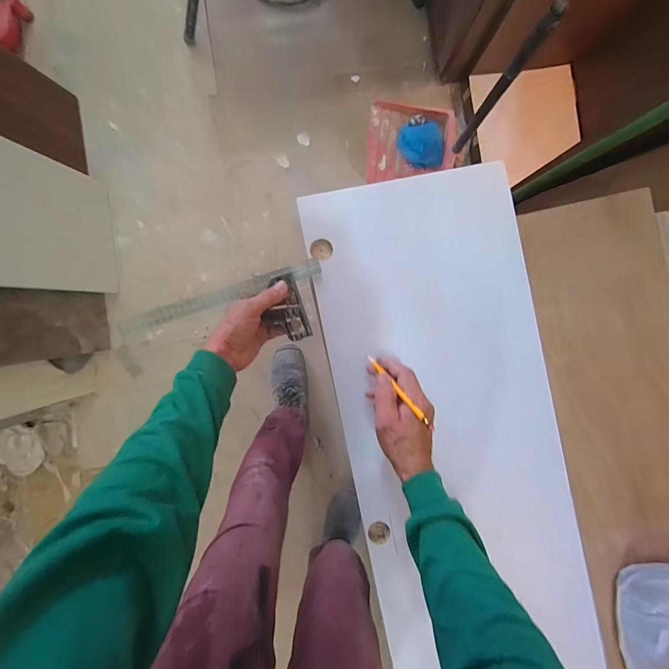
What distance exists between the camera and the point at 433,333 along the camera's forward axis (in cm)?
60.0

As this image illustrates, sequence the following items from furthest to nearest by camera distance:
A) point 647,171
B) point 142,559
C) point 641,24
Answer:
point 641,24
point 647,171
point 142,559

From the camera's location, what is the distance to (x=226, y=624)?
47.8cm

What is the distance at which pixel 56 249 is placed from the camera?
0.941 meters

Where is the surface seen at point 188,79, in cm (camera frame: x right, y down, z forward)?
(-46.8, -82.5, 107.7)

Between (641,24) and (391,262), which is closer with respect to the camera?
(391,262)

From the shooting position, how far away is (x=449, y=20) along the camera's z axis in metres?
0.923

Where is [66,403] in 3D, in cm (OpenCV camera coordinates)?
(-83.1, 20.7, 111.3)

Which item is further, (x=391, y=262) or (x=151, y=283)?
(x=151, y=283)

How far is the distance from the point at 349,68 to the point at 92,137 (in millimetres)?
852

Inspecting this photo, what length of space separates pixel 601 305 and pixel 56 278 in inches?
49.85

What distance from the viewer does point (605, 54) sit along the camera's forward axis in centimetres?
92.1

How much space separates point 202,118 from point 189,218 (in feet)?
1.090

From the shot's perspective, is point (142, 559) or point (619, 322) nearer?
point (142, 559)

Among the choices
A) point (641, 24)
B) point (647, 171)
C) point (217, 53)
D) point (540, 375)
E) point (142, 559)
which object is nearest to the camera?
point (142, 559)

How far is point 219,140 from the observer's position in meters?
1.100

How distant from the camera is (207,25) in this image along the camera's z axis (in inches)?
41.60

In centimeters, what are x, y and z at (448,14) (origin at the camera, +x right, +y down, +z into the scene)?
(32.7, -91.8, 93.0)

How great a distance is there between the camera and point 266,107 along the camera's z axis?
3.547 feet

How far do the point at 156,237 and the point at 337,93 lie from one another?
74.9 cm

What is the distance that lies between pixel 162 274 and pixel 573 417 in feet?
3.643

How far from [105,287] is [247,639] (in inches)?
39.58

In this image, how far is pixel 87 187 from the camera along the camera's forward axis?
101.0 centimetres
